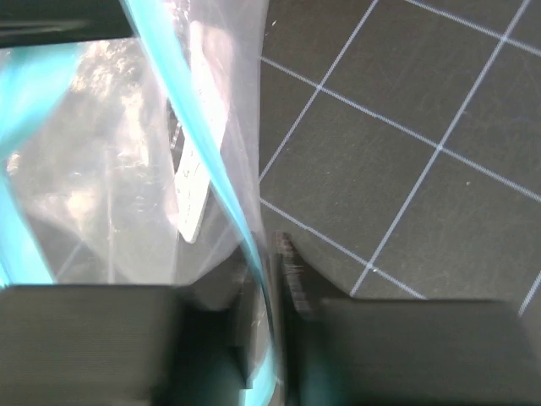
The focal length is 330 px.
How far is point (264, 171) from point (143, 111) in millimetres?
121

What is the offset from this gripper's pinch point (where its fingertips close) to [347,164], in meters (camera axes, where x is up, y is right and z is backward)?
(0.048, 0.063, -0.115)

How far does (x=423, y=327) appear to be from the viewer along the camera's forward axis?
0.032 metres

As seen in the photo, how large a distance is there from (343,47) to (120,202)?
0.765ft

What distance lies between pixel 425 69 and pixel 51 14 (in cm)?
27.2

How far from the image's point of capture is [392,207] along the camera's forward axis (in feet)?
0.832

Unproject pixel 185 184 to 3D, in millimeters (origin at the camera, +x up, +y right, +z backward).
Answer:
(15, -72, -277)

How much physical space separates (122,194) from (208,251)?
9.1 centimetres

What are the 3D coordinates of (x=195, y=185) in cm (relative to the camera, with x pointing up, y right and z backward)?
(1.4, -6.3, -27.6)

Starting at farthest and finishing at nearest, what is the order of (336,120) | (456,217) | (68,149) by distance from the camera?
(68,149) → (336,120) → (456,217)

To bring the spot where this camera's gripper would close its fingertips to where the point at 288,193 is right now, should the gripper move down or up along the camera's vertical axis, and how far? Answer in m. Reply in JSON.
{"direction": "up", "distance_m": 0.025}

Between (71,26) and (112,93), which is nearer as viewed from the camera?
(71,26)

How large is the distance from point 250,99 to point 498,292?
243mm

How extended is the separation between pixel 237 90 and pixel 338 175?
116 mm

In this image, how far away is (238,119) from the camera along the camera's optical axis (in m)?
0.286

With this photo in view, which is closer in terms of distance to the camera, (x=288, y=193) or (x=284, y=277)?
(x=284, y=277)

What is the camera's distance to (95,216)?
0.284m

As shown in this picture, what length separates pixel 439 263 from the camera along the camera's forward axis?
242mm

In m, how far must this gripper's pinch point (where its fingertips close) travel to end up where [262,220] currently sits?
0.117

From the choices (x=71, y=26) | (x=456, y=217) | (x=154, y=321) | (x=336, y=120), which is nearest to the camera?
(x=154, y=321)

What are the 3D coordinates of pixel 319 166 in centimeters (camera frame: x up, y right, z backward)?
(2.9, 3.8, -26.7)

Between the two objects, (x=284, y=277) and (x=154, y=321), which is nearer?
(x=154, y=321)

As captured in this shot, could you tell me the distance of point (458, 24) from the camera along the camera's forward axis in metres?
0.274

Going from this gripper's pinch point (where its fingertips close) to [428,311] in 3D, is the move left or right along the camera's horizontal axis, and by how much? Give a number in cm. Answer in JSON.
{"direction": "right", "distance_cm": 1.9}

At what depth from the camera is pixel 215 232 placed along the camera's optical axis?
273 mm

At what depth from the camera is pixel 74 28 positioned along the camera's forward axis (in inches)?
3.01

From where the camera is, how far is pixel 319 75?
281 mm
